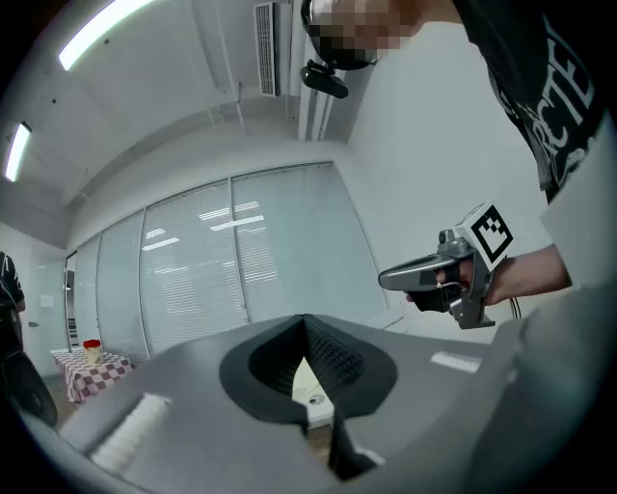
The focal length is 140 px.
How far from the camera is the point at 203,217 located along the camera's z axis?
1.168 m

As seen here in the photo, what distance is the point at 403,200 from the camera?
42.10 inches

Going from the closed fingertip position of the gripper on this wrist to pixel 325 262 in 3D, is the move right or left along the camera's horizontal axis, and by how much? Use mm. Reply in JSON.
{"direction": "right", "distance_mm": 134}

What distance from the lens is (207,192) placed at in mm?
1253

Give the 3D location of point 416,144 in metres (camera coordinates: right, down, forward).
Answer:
(0.813, -0.764, 0.795)

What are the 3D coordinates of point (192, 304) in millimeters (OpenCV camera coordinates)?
(-923, 462, 944)

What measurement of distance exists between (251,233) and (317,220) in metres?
0.580

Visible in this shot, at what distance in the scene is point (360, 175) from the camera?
1.456m

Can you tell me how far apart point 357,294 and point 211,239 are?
1291 millimetres

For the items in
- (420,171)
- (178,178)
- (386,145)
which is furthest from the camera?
(178,178)

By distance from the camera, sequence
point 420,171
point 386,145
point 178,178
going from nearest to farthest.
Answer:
point 420,171 < point 386,145 < point 178,178

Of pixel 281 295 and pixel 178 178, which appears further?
pixel 178 178

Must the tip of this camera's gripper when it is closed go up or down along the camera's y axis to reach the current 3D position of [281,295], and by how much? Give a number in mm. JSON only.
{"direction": "down", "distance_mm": 311}

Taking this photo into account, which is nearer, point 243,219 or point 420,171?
point 420,171

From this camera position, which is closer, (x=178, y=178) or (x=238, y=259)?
(x=238, y=259)

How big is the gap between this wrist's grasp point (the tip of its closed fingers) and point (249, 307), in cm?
106.8

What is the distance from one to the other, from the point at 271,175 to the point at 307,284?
112.2 centimetres

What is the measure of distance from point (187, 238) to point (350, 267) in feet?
4.763

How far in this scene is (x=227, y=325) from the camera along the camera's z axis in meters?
0.932

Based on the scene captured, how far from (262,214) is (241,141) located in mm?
1123

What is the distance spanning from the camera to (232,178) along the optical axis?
1.305 meters

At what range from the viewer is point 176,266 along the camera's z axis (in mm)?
1011

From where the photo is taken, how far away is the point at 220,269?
1049mm

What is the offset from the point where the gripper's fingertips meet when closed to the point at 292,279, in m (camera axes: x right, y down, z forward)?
(-0.122, 0.194, 0.978)

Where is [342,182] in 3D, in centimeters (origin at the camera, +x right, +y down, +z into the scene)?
(36.5, -66.6, 141.5)

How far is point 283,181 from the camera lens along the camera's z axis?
4.466 ft

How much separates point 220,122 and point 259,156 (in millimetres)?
1148
